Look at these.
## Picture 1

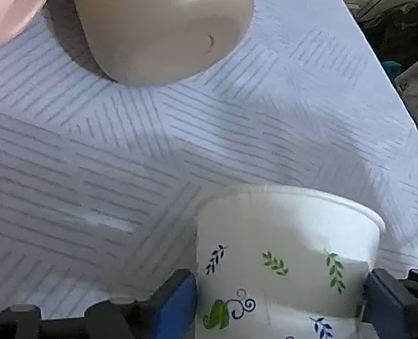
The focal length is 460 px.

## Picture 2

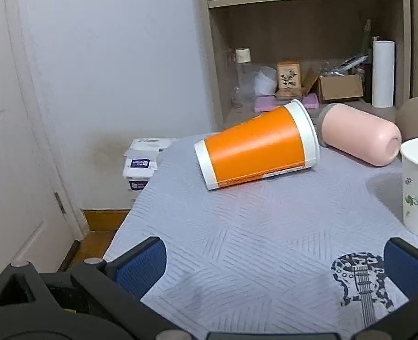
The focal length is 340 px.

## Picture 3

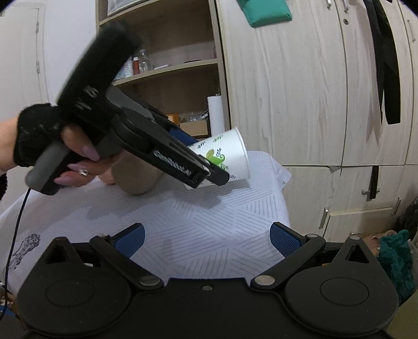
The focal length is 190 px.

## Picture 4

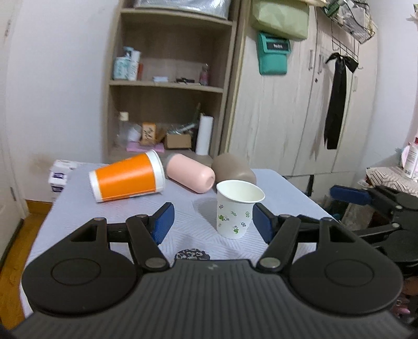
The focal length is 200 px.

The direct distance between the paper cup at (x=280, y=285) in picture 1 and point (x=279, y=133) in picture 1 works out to 136 mm.
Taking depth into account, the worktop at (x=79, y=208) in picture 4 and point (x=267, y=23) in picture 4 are 792 mm apart.
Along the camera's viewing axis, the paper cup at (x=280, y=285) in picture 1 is 129 mm out.
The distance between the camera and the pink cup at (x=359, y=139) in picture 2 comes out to 403 mm.
